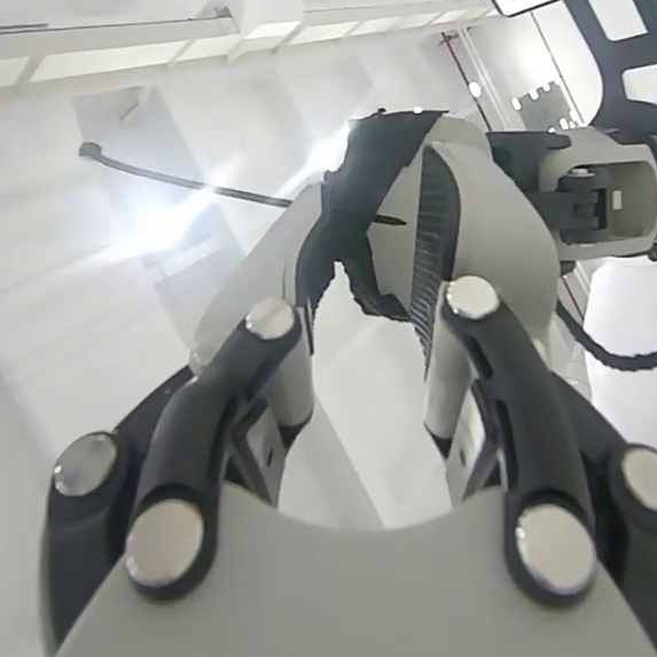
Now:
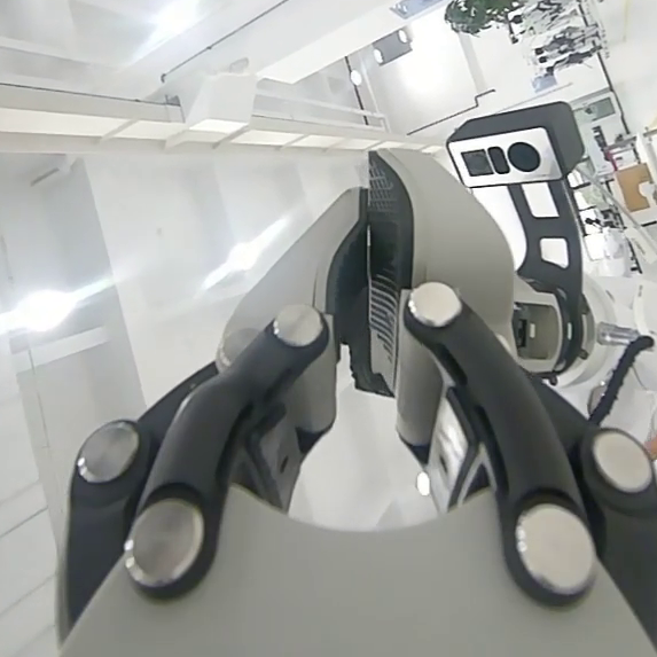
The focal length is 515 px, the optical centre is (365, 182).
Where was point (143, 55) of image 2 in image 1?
out of view
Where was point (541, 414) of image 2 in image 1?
on the gripper
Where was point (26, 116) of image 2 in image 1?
[95, 56]
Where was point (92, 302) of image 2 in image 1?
[199, 217]
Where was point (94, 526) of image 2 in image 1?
on the gripper
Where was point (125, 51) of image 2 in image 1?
out of view
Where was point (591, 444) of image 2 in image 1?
on the gripper
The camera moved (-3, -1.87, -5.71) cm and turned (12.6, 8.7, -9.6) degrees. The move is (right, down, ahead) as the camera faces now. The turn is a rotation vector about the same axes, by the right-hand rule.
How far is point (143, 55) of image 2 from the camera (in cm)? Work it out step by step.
In image 1: out of view, so can't triangulate
Depth by eye ≈ 572.0 cm
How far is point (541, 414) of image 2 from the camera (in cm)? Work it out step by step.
In image 1: it moves with the camera, so can't triangulate
Depth by eye ≈ 7.1 cm
